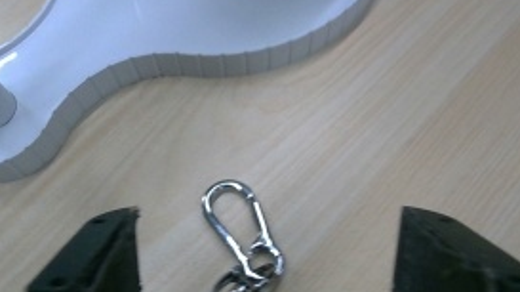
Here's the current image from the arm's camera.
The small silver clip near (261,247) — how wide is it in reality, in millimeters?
approximately 18 millimeters
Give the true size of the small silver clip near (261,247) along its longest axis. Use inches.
approximately 2 inches
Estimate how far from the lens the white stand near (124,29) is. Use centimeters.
approximately 19 centimeters
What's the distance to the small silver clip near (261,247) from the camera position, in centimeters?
approximately 17 centimeters
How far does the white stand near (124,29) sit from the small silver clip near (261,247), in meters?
approximately 0.12 meters
